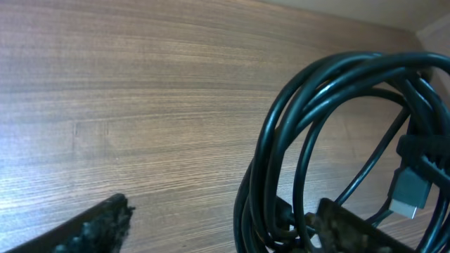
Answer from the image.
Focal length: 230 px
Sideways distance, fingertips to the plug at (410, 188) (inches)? 5.0 inches to the right
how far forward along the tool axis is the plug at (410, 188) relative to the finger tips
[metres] 0.048 metres
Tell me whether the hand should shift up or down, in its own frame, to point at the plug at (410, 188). down
